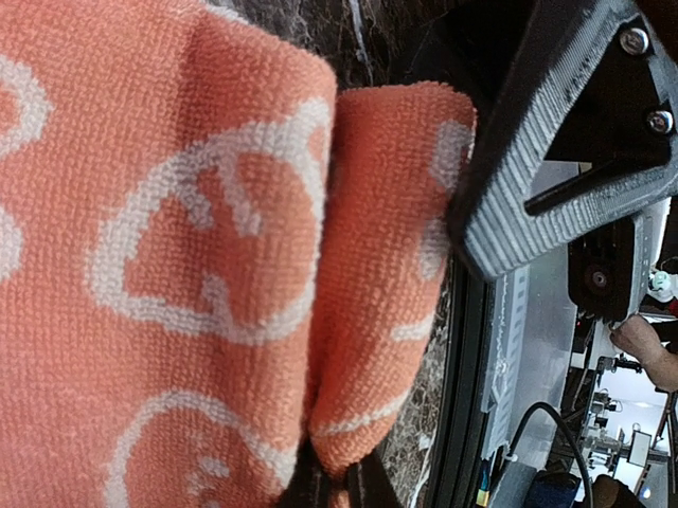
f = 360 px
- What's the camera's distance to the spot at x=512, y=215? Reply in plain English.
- In this image, the depth of the spot at x=512, y=215 is roughly 6.2 cm.
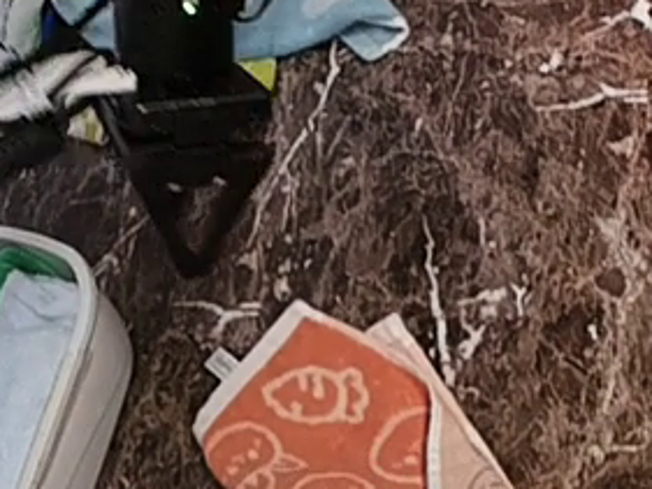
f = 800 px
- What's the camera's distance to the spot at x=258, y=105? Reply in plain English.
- In this image, the depth of the spot at x=258, y=105 is roughly 35.2 cm.
